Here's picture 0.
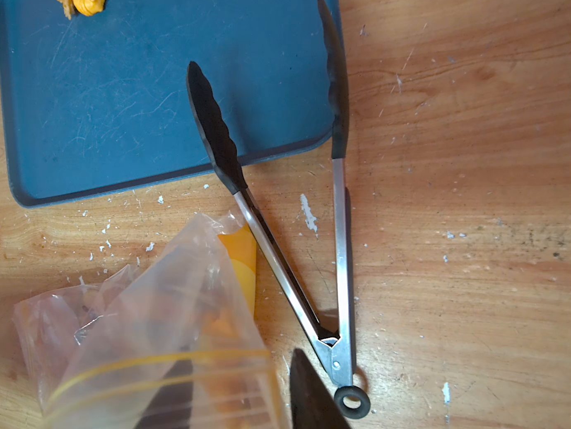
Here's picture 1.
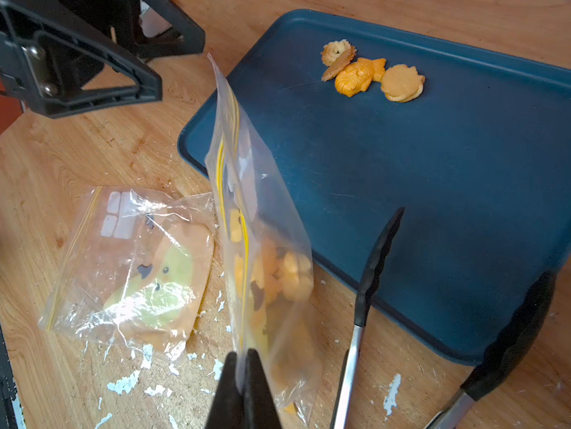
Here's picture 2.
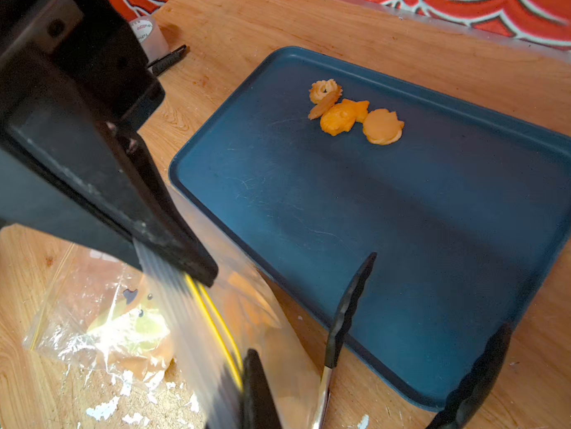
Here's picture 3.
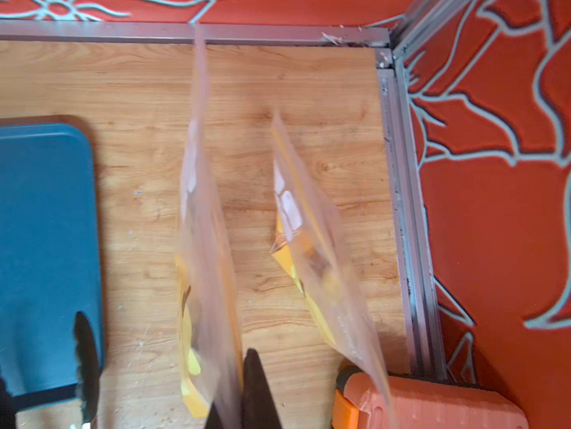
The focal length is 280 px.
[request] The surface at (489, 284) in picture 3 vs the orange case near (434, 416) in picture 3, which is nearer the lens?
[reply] It looks like the orange case near (434, 416) in picture 3 is nearer.
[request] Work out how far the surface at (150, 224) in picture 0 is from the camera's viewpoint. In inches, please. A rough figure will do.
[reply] Roughly 10 inches from the viewpoint.
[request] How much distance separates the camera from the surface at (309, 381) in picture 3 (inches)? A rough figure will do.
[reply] 13 inches, roughly.
